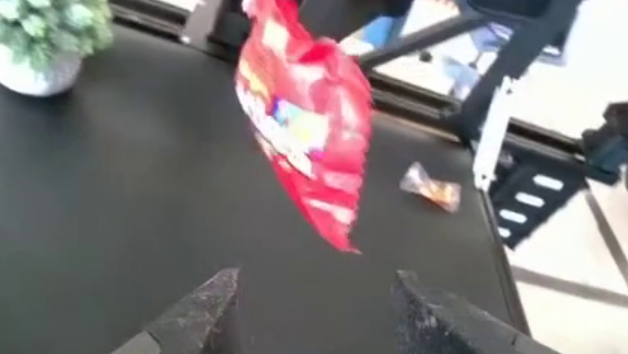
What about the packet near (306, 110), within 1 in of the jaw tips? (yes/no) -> no
